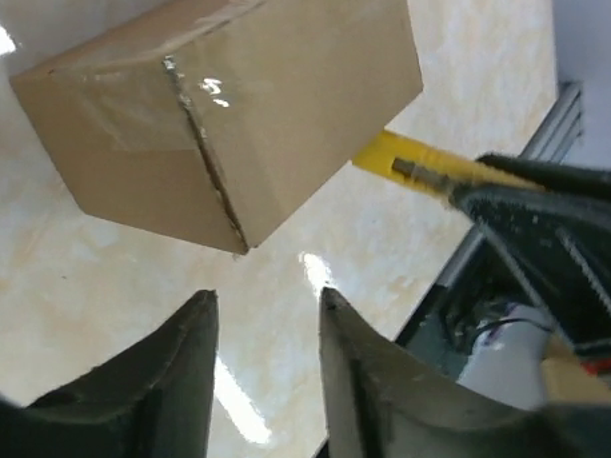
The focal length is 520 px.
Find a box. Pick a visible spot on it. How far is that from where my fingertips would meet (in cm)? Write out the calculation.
Where the fingertips would meet: pixel (266, 303), depth: about 14.9 cm
Box: pixel (195, 122), depth: about 13.3 cm
Ahead = object depth - fingertip depth = 13.3 - 14.9 = -1.6 cm
Right of the fingertips: about -1.8 cm
Down from the fingertips: about -4.8 cm
Total distance = sqrt(ahead^2 + right^2 + down^2) = sqrt((-1.6)^2 + (-1.8)^2 + (-4.8)^2) = 5.4 cm
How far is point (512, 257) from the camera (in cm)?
20.8
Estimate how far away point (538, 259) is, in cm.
20.3
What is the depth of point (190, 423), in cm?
10.2
